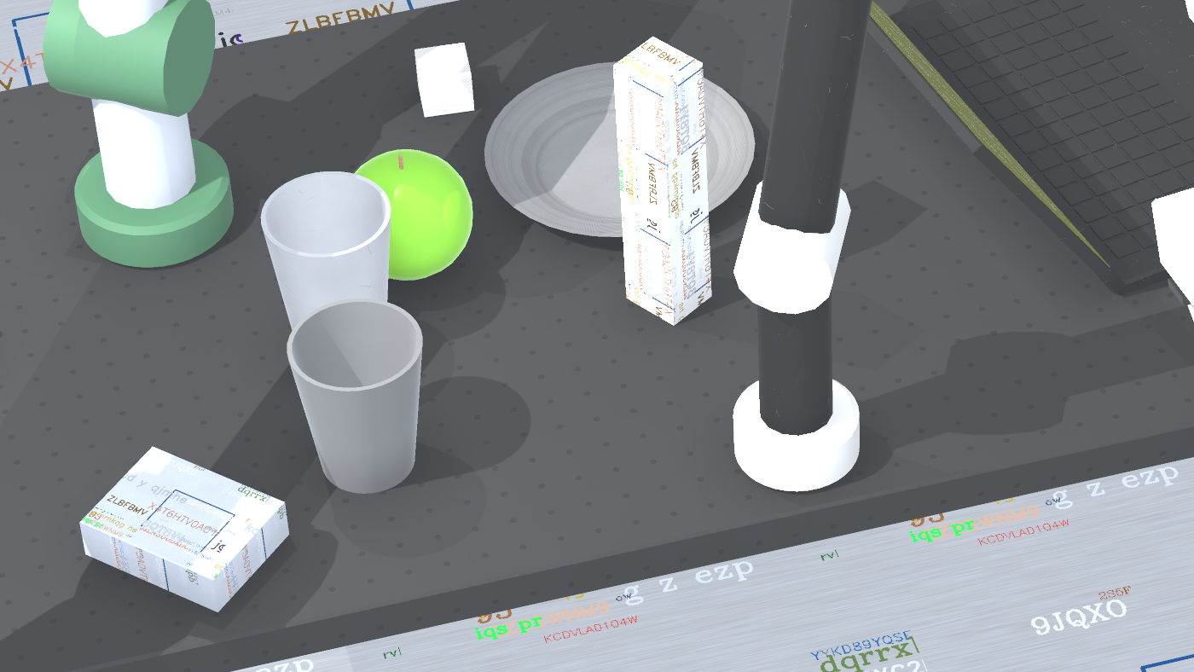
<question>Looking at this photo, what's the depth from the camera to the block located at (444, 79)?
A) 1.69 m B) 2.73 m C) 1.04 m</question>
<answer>B</answer>
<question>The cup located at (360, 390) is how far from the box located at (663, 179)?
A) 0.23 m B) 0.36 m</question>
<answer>A</answer>
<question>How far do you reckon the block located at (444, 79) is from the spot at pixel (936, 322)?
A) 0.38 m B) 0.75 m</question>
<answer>A</answer>
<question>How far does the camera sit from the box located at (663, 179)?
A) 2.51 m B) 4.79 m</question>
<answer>A</answer>
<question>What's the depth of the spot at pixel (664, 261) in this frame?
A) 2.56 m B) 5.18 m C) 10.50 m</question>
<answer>A</answer>
